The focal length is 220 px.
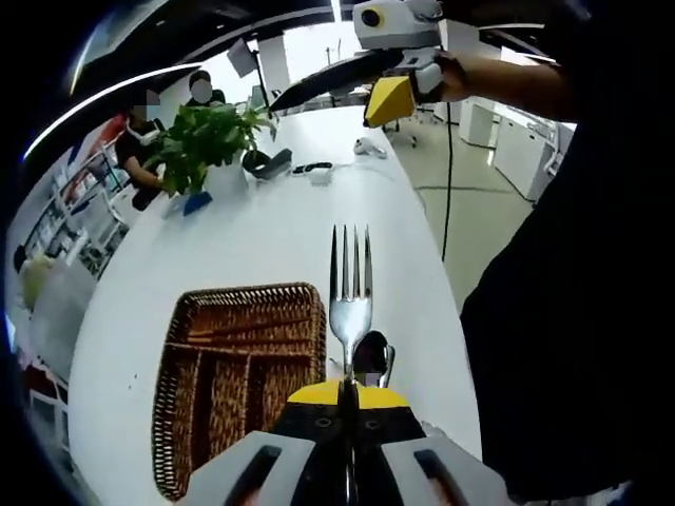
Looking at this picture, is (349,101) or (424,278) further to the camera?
(349,101)

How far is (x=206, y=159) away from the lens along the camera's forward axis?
43.4cm

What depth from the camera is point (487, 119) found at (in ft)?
6.756

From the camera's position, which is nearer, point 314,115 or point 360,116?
point 360,116

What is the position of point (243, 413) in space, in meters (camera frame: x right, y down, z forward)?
(-0.121, 0.158, 0.194)

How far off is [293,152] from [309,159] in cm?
12.9

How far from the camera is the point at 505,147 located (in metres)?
1.680

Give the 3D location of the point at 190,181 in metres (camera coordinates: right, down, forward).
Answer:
(-0.435, -0.249, 0.452)

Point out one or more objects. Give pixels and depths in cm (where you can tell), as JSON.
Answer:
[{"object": "white tabletop", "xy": [264, 232], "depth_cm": 44.9}, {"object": "wicker tray", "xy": [237, 357], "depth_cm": 25.2}, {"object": "fork", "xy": [351, 295]}]

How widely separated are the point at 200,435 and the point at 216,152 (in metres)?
0.608

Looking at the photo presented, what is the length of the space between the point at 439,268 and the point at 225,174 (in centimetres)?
60.8

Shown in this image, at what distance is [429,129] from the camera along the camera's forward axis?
9.361ft

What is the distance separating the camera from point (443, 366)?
10.09 inches

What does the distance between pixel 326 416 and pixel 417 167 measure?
2.339 metres

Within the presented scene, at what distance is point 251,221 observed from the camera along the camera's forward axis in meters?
0.479

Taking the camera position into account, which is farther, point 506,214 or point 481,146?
point 481,146

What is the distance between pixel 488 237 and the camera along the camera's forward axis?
1365mm

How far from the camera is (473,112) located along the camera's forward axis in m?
2.031
